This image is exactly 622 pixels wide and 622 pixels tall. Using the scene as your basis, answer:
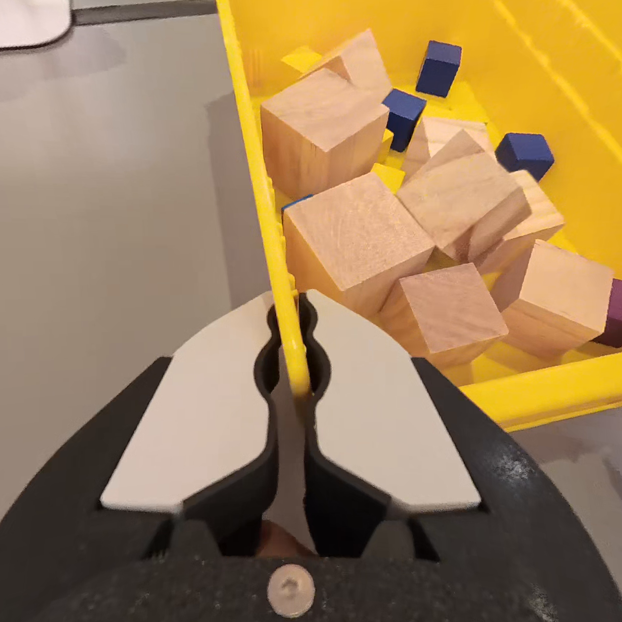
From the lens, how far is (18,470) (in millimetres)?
166

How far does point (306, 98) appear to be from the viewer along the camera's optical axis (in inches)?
8.45

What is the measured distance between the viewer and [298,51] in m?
0.279

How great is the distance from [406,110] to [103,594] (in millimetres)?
277

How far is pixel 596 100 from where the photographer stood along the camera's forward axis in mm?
229

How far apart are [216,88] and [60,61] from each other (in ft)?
0.397

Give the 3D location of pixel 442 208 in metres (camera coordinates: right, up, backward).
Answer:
(0.063, 0.049, -0.190)

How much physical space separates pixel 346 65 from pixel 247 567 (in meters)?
0.260

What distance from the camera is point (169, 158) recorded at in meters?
0.259

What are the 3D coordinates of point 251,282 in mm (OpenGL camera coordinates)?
(-34, 16, -222)

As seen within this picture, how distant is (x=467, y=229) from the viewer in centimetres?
18.8

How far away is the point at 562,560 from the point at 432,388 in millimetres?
37

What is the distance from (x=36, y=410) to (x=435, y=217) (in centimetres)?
21.2

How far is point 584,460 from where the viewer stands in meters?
0.195

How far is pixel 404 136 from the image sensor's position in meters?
0.261

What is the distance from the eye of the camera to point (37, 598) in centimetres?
4.9

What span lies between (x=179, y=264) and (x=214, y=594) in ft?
0.647

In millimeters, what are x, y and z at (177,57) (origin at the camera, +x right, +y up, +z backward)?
(-106, 200, -307)
